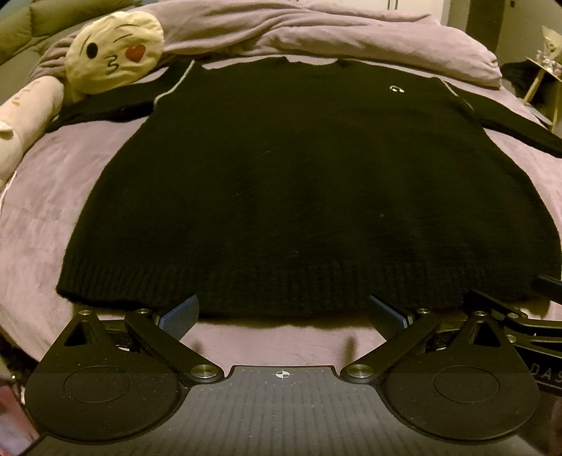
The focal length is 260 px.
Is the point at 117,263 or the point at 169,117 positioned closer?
the point at 117,263

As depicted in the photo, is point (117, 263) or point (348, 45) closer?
point (117, 263)

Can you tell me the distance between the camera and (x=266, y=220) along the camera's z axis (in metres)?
0.207

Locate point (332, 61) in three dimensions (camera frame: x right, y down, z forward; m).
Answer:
(0.134, -0.448, 0.573)

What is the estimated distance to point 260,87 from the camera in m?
0.407

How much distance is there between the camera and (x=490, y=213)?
21.1 centimetres

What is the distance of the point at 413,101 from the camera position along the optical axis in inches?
15.13

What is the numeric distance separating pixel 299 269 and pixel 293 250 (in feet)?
0.051

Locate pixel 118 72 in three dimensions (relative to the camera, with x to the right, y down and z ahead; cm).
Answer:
(-44.4, -43.6, 51.3)

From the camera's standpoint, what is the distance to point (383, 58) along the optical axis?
576 millimetres

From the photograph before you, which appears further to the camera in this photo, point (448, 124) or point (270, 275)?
point (448, 124)

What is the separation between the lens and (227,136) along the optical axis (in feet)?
0.934

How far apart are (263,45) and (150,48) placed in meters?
0.322

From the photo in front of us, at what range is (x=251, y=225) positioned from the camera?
0.677 feet

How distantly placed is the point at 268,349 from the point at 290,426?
0.419 feet

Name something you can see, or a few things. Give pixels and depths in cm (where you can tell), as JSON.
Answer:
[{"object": "black knit sweater", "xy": [299, 182], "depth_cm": 22.7}, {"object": "yellow kiss-emoji cushion", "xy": [116, 52], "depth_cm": 47.3}, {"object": "pale plush toy", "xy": [25, 119]}]

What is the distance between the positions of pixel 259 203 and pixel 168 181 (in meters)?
0.100

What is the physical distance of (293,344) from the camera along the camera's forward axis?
0.167 meters
